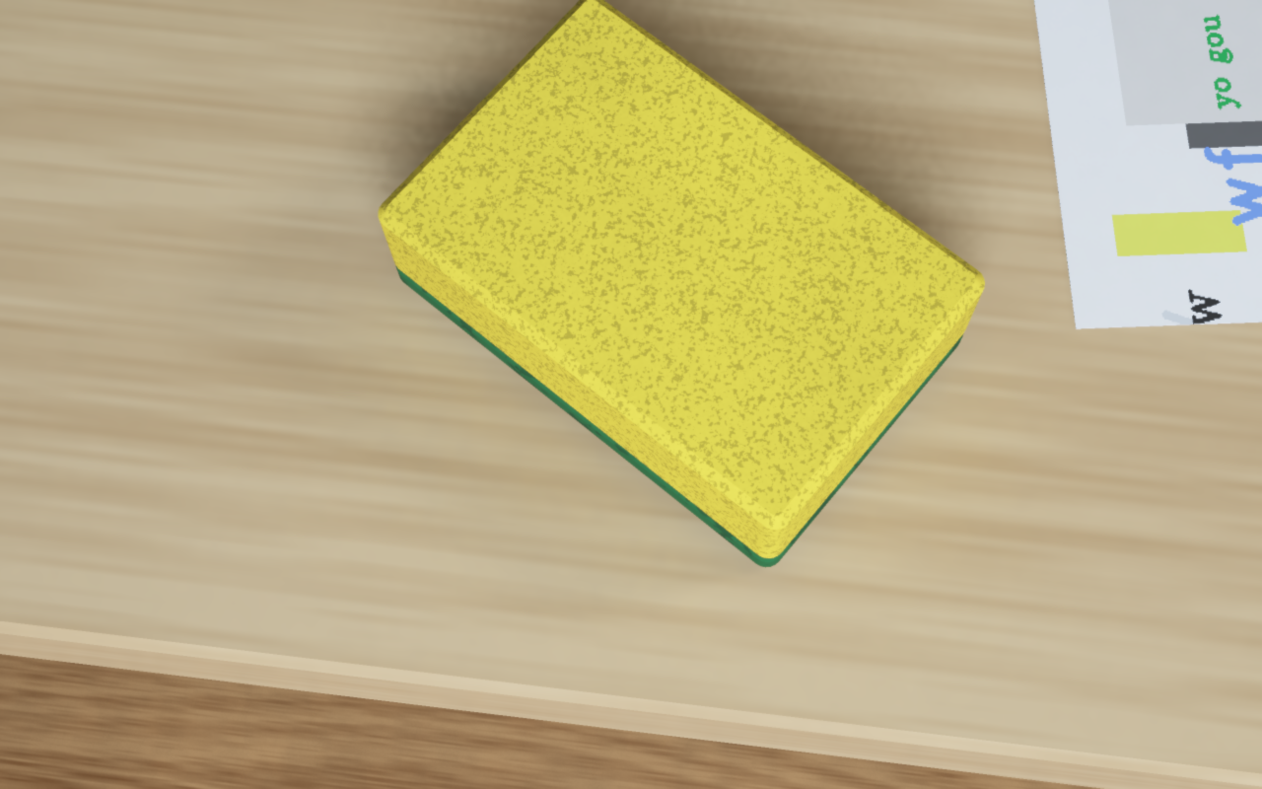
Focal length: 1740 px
The distance from the spot at pixel (388, 158) to the sponge at pixel (679, 276) is 7.8 centimetres.
The spot at pixel (735, 145) has a depth from the camera of 32.7 centimetres.
The picture puts the sponge at pixel (679, 276) at a depth of 31.8 centimetres.
Seen from the camera, the spot at pixel (259, 521) lies at a depth of 33.6 centimetres.
The distance between the camera and the spot at pixel (388, 158) comes out to 36.2 centimetres.
